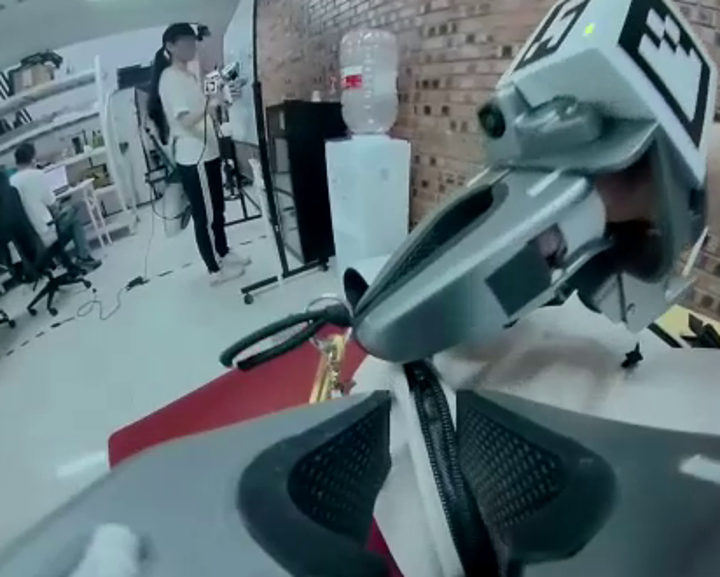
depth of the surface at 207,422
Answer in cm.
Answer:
20.7cm
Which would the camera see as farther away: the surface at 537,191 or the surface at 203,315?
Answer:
the surface at 203,315
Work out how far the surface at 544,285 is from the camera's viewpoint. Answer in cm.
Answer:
8.8cm
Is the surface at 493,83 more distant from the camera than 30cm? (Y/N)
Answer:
Y
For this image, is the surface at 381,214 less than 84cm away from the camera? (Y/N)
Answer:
N
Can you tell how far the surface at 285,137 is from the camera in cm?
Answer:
137.4cm
